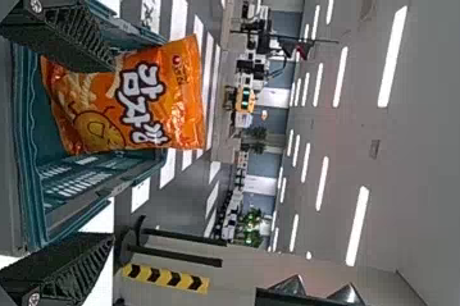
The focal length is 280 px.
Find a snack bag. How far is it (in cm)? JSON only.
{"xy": [128, 109], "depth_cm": 38.9}
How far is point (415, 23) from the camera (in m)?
3.173
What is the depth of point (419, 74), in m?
2.960
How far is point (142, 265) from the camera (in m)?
2.551
